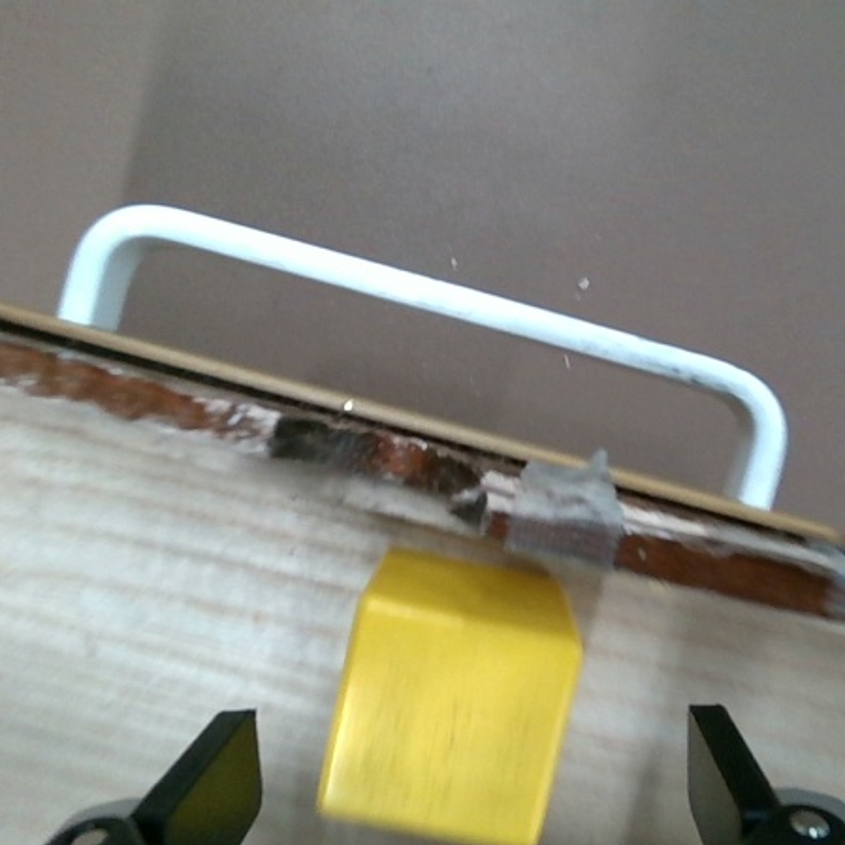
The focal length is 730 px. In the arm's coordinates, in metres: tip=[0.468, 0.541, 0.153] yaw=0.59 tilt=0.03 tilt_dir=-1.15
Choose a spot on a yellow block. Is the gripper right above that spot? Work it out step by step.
Yellow block: at (462, 672)
Where the gripper would land: (474, 719)
Error right in the picture: about -0.002 m
Error up in the picture: about 0.017 m
Picture right, in the arm's axes = (cos(yaw), sin(yaw)) = (cos(0.59), sin(0.59)) = (0.831, 0.556)
Picture up, in the arm's axes = (-sin(yaw), cos(yaw)) = (-0.556, 0.831)
Move = error right * picture right + error up * picture up = -0.002 * (0.831, 0.556) + 0.017 * (-0.556, 0.831) = (-0.011, 0.013) m
Goal = tip + move = (0.468, 0.541) + (-0.011, 0.013) = (0.457, 0.554) m
Distance to move = sqrt((-0.011)^2 + 0.013^2) = 0.017 m
Lined up (within 0.02 m)? 0.017 < 0.02, so yes
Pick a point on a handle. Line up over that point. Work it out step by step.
Handle: at (113, 245)
Where the gripper would land: (474, 719)
Error right in the picture: about -0.077 m
Error up in the picture: about 0.107 m
Picture right, in the arm's axes = (cos(yaw), sin(yaw)) = (cos(0.59), sin(0.59)) = (0.831, 0.556)
Picture up, in the arm's axes = (-sin(yaw), cos(yaw)) = (-0.556, 0.831)
Move = error right * picture right + error up * picture up = -0.077 * (0.831, 0.556) + 0.107 * (-0.556, 0.831) = (-0.123, 0.046) m
Goal = tip + move = (0.468, 0.541) + (-0.123, 0.046) = (0.345, 0.587) m
Distance to move = sqrt((-0.123)^2 + 0.046^2) = 0.131 m
Lined up before the move (within 0.02 m)? 0.131 >= 0.02, so no
